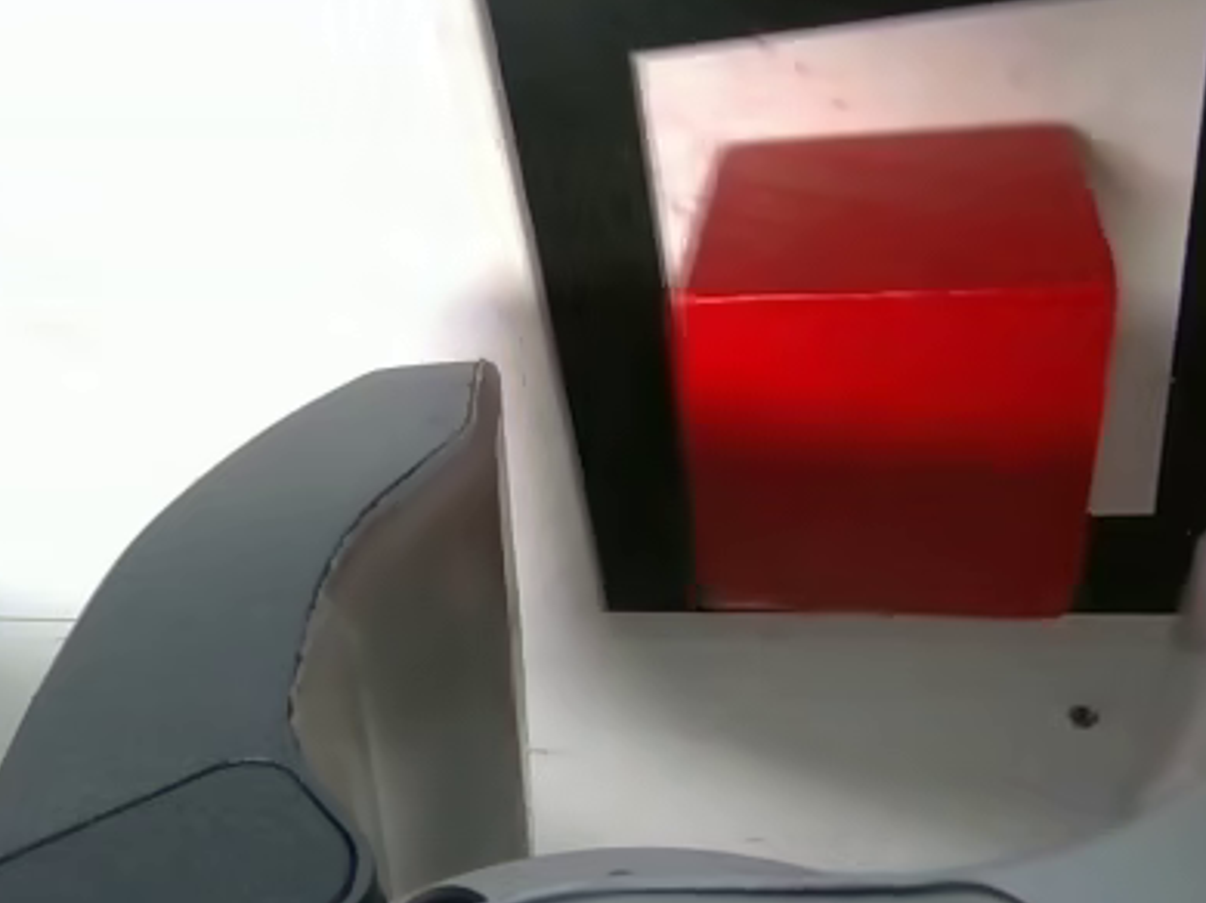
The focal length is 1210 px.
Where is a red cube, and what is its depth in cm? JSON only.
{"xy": [892, 298], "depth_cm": 11.0}
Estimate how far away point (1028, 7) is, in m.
0.13
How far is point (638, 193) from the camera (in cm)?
15.5
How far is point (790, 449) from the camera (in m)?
0.12
